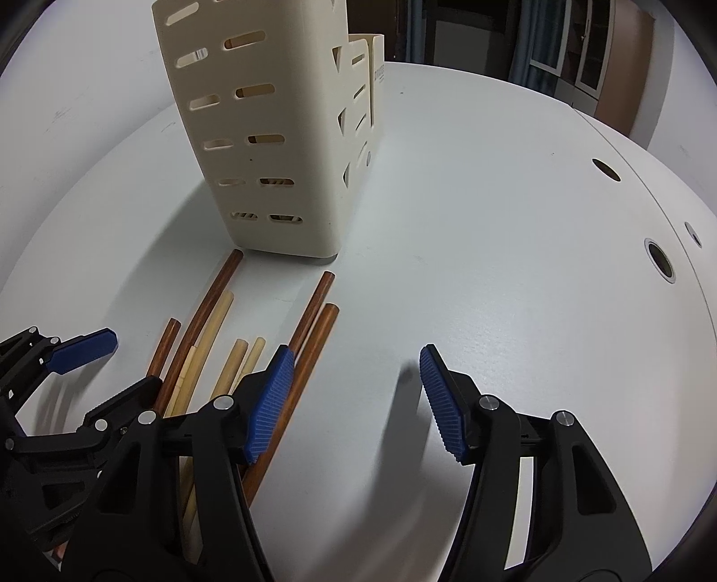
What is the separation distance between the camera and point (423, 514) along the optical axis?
86 millimetres

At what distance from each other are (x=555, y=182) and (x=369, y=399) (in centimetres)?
28.7

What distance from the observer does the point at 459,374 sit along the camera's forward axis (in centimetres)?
9.4

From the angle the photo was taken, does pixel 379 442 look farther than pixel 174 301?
No

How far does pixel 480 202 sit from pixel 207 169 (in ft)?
0.645

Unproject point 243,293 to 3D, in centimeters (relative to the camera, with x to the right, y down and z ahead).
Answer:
(-6.8, 0.6, 15.6)

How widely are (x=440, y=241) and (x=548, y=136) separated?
34.4cm

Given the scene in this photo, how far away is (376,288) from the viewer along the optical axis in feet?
0.512

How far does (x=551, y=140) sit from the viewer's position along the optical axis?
0.979 feet

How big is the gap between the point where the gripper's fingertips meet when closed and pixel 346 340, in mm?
13

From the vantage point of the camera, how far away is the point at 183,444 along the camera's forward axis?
0.195 ft

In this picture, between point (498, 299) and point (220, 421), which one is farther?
point (498, 299)

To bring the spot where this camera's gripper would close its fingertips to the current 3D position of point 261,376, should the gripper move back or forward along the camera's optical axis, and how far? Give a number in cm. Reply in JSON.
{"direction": "back", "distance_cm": 3.6}

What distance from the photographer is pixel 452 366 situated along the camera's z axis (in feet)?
0.418

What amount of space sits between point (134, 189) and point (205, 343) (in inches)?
11.33

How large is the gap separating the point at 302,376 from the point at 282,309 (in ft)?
0.137

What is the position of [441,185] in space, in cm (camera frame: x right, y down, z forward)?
(7.1, -8.3, 21.4)

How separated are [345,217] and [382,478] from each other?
0.463 feet

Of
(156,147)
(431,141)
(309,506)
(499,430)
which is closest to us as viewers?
(499,430)

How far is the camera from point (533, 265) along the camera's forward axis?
6.43 inches

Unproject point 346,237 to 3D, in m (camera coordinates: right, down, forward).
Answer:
(-0.007, -0.031, 0.179)

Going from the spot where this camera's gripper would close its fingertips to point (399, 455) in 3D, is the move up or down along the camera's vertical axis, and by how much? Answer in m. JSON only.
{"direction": "down", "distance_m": 0.040}

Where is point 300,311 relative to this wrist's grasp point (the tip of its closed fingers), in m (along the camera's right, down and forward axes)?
(-0.032, -0.021, 0.019)

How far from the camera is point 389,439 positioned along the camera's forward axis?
0.109 m

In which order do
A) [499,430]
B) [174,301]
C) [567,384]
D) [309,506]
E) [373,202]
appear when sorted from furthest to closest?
[373,202] → [174,301] → [567,384] → [309,506] → [499,430]

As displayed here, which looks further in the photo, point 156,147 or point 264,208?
point 156,147

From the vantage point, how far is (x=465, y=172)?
8.95 inches
